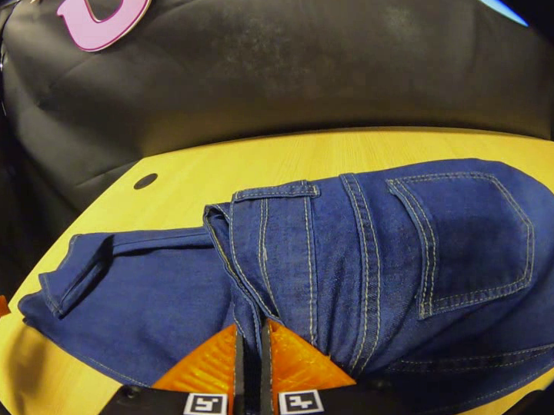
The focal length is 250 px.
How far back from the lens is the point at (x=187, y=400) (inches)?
2.2 in.

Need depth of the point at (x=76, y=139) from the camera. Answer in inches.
18.9 in.

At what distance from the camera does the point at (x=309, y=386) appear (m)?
0.073 m.

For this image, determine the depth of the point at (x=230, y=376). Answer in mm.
80 mm.

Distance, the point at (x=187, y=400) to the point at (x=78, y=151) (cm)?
73.2 cm.

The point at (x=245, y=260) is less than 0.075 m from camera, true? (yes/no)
No.

